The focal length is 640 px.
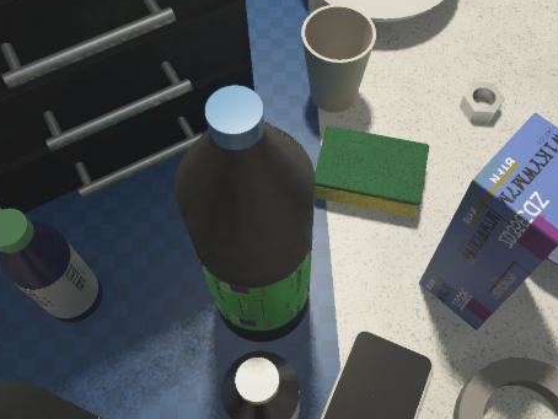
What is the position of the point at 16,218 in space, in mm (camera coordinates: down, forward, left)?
(6, 473, 192)

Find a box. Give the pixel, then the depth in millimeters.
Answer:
[514, 218], 418 millimeters

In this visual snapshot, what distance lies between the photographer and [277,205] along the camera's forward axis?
1.216 ft

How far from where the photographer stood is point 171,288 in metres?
0.616

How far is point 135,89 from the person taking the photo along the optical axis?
0.573 m

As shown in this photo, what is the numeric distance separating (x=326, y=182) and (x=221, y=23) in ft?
0.586

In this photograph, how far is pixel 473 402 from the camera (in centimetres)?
54.1

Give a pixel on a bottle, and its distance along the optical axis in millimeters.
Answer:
[250,215], 368 millimeters

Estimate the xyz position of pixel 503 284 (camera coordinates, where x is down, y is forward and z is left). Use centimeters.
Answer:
(5.8, 49.2, -17.4)

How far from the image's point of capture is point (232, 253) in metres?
0.394

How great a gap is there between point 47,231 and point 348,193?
10.99 inches

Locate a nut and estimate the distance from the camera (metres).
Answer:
(483, 93), 0.695 metres

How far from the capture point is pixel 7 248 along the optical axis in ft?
1.537

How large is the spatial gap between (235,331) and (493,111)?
35.5 cm

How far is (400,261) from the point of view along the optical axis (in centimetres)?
62.3

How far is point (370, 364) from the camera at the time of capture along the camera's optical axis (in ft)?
1.880

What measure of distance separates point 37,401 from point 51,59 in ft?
0.790
